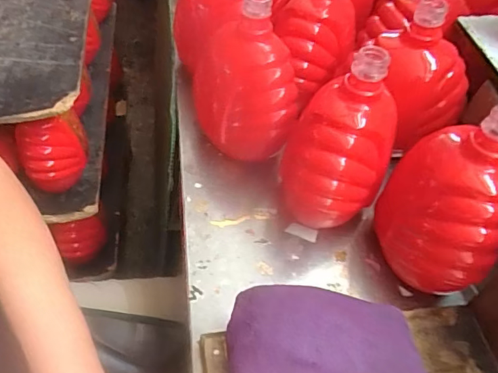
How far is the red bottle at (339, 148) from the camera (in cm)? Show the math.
Edges: (378, 46), (309, 228)
Physical span ≈ 17.5 cm
Span in the image = √((378 − 309)² + (228 − 46)²) = 195 px
Focal length ≈ 460 px
Depth = focal length × physical span / span in the image = 460 × 17.5 / 195 = 41.3 cm
